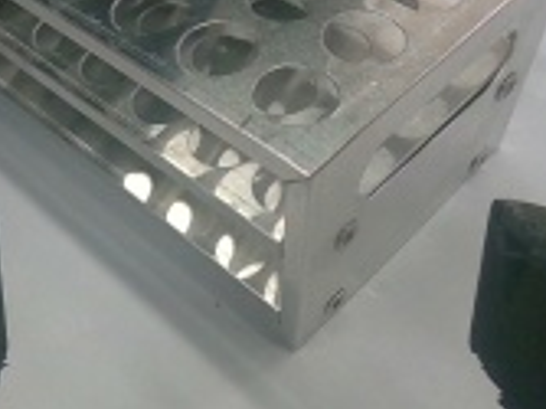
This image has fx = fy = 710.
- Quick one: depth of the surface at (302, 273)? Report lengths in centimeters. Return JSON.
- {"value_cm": 17}
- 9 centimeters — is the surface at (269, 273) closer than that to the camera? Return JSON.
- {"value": false}
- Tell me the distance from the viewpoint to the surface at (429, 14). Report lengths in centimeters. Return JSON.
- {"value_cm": 17}
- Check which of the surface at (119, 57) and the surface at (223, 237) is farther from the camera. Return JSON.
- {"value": "surface at (223, 237)"}
